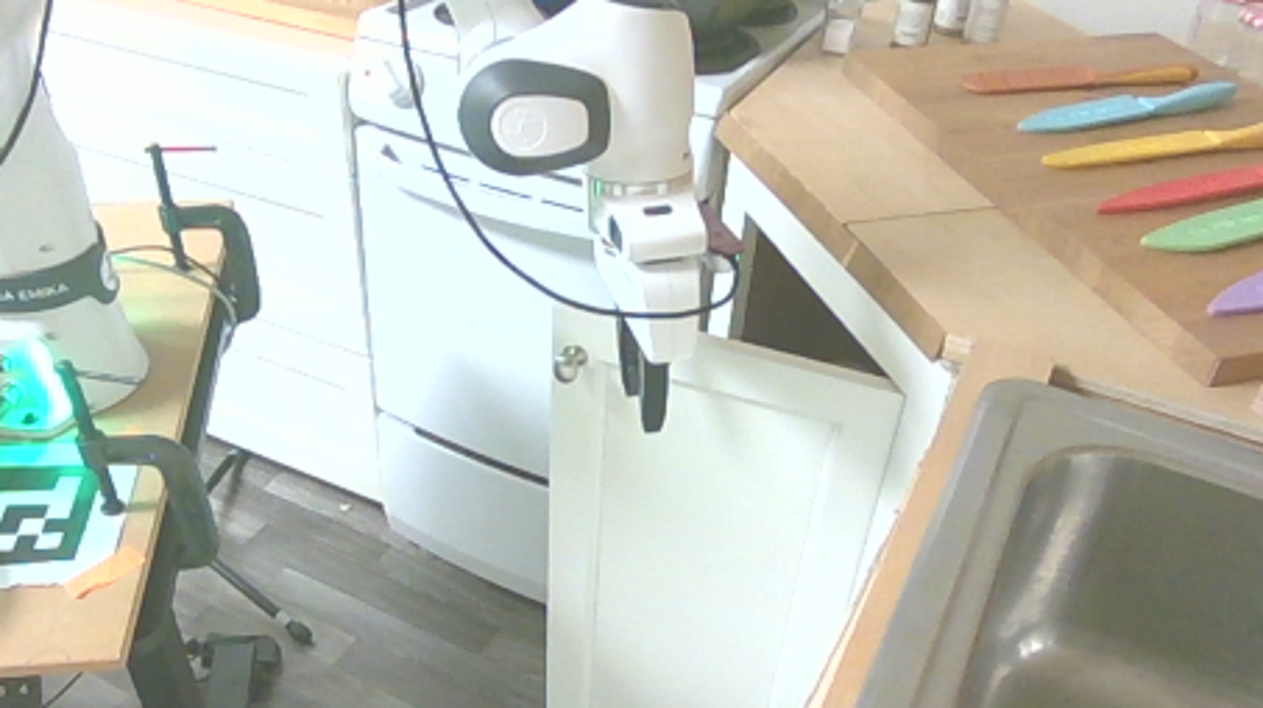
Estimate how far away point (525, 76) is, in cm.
76.3
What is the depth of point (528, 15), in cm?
86.4
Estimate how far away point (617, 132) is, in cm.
79.8
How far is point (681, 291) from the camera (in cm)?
81.0
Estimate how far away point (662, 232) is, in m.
0.799
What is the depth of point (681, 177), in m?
0.828
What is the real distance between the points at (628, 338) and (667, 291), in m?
0.153
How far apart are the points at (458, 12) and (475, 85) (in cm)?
11.4
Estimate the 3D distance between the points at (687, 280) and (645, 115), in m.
0.123
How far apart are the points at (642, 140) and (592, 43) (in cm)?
7.8
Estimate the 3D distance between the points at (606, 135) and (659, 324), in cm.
14.3
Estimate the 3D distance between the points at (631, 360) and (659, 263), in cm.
17.3
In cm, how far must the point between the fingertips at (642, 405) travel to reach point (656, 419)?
3.3
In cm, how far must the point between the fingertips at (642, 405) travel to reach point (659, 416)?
3.4
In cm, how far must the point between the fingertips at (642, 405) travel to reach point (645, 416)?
3.5
